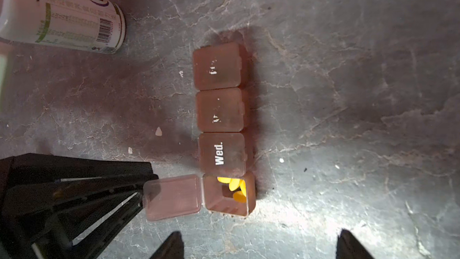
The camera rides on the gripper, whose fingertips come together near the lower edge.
Lateral offset direction of the small white bottle located at (31, 9) relative to the TCP: left or right? -> Left.
how far forward along the approach axis is the small white bottle located at (31, 9) relative to the finger tips -> 0.123 m.
Should the arm shift up or down, in the image from its camera, to be aimed at the small white bottle located at (31, 9)? -> Up.
